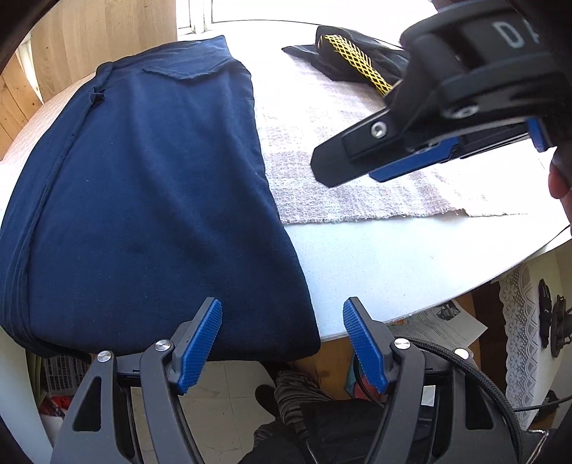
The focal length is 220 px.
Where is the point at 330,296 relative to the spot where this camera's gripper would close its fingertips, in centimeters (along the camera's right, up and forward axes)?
(3.0, 0.0, 0.4)

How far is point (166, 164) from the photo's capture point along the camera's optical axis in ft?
0.501

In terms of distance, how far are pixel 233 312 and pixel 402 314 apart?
0.114 meters

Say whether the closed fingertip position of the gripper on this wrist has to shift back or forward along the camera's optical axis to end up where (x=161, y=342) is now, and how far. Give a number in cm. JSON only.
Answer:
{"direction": "back", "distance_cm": 5.8}

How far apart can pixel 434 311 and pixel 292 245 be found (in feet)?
1.979

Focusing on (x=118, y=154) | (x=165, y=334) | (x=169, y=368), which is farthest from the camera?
(x=118, y=154)

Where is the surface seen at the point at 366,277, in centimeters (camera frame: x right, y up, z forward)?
(5.7, -2.4, 14.2)

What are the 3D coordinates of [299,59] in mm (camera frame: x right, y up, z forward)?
(27, 319, 283)

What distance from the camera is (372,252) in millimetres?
150

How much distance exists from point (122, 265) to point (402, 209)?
0.724ft

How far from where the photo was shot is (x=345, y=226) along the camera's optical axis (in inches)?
6.11

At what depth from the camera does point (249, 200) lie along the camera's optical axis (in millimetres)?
147

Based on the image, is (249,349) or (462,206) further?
(462,206)

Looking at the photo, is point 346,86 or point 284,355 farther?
point 346,86

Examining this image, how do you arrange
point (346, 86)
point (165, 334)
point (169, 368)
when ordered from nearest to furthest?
1. point (169, 368)
2. point (165, 334)
3. point (346, 86)

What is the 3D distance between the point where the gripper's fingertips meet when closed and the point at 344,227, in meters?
0.068

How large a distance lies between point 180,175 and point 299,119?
129 millimetres

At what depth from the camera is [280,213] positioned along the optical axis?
0.151 meters

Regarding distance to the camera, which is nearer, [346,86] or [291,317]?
[291,317]

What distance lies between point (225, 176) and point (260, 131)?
0.065 metres

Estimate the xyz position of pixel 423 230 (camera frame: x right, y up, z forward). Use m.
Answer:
(0.122, 0.010, 0.164)

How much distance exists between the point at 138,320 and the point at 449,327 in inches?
27.53

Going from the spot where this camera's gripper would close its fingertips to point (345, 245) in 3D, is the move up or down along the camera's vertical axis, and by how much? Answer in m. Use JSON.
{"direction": "up", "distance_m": 0.032}

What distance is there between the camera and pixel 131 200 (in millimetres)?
137

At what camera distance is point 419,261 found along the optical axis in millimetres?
151

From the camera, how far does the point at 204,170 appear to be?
154 mm

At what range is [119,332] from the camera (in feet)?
0.342
